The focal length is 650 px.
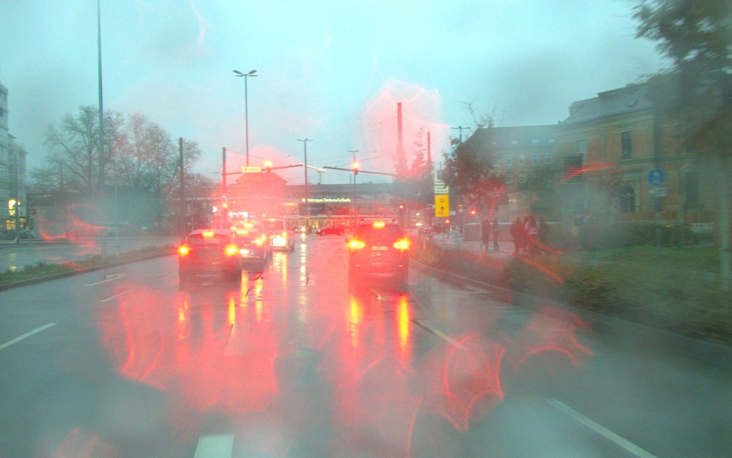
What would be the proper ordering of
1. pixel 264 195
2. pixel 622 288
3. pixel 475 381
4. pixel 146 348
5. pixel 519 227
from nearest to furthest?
pixel 146 348
pixel 622 288
pixel 475 381
pixel 519 227
pixel 264 195

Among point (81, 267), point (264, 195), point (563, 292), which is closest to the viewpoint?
point (563, 292)

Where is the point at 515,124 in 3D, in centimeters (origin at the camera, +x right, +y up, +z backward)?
(599, 399, -2616)

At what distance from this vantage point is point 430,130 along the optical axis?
87.8 feet

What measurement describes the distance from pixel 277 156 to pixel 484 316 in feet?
93.9

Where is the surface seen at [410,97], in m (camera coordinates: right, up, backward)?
(1.80, 5.08, -26.56)

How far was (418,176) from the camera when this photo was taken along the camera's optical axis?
2693 cm

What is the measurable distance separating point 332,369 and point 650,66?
6700mm

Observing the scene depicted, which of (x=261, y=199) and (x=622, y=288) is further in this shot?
(x=261, y=199)

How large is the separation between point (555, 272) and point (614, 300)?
2.76m

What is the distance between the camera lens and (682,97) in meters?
9.06

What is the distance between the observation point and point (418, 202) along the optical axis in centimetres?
2700

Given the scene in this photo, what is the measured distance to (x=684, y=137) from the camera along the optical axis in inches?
348

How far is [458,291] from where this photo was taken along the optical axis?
2660 cm

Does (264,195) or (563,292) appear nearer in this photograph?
(563,292)

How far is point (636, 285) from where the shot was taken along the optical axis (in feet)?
34.6

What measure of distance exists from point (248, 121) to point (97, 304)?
38.4 metres

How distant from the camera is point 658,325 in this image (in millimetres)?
9604

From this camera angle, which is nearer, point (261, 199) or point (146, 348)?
point (146, 348)

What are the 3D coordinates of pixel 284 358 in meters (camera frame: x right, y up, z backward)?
(-0.97, -1.48, -7.83)

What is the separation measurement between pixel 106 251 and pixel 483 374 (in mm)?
16811

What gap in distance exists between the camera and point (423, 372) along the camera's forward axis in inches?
1046

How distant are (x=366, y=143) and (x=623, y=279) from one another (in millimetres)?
16877
